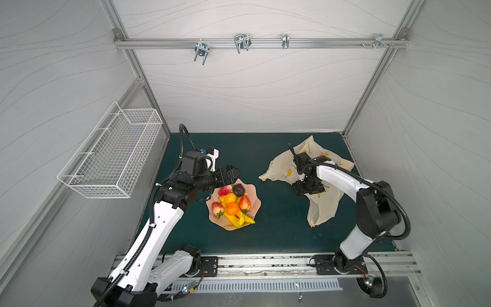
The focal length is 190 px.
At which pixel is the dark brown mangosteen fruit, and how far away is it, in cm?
(239, 190), 89.6 cm
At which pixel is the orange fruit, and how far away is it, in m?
(232, 208), 0.830 m
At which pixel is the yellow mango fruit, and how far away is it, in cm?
(230, 197), 87.9 cm
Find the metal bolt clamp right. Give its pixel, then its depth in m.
(378, 42), 0.791 m
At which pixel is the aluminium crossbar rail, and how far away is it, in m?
(255, 42), 0.808 m
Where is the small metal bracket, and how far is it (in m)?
(285, 42), 0.801 m
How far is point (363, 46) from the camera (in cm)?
79.9
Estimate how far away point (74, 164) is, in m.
0.592
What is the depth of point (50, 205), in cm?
50.4
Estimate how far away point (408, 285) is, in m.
0.724
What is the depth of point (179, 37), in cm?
83.1
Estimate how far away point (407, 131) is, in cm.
80.4
